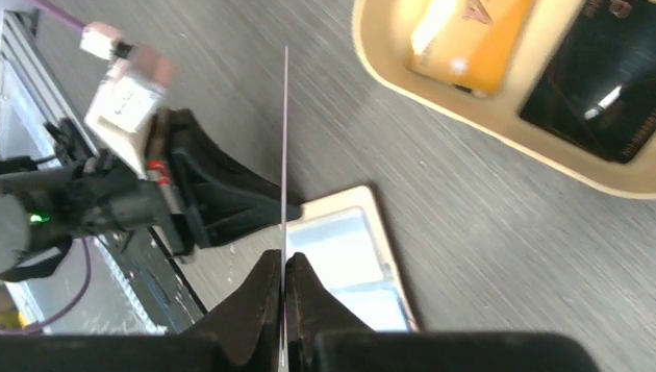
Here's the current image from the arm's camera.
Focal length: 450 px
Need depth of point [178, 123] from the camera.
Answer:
It's 31 cm away.
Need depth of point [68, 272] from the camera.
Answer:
It's 71 cm away.
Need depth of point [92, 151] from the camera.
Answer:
It's 57 cm away.
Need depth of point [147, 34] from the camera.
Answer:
It's 45 cm away.
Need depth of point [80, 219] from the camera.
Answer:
It's 31 cm away.
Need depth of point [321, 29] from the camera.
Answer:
It's 33 cm away.
